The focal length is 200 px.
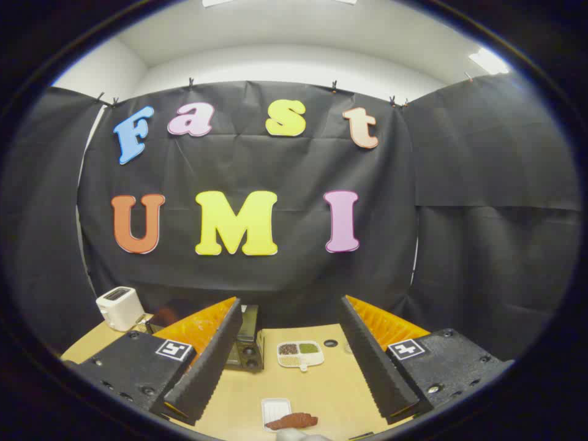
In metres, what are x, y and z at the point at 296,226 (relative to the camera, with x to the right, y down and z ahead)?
(0.009, 0.028, 0.838)

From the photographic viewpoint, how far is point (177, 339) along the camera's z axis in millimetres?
74

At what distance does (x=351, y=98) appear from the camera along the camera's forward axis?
0.868 metres

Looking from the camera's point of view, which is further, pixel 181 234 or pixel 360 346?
pixel 181 234

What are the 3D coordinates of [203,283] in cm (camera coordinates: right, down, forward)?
(-39.5, 31.5, 75.1)

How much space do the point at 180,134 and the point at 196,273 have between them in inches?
29.24

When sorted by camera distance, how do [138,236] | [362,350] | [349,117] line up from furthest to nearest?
[349,117] > [138,236] > [362,350]

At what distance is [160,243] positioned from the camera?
0.726 m

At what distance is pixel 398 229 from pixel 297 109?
83.4 centimetres

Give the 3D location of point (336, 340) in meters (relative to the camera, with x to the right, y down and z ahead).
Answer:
(0.168, 0.539, 0.620)

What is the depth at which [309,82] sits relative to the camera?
82.4 centimetres

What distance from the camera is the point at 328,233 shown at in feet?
2.765

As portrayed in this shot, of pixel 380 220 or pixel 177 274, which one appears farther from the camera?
pixel 380 220

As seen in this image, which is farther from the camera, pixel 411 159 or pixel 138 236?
pixel 411 159

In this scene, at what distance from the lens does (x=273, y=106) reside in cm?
80.2

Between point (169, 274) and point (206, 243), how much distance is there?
25.1 centimetres

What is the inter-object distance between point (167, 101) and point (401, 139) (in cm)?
131.9

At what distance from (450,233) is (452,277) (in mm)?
232

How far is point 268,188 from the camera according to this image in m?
0.830

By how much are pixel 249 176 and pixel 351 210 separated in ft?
1.572

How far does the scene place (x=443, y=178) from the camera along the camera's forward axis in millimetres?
707

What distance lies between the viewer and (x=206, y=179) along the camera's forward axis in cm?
77.9

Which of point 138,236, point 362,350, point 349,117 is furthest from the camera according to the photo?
point 349,117
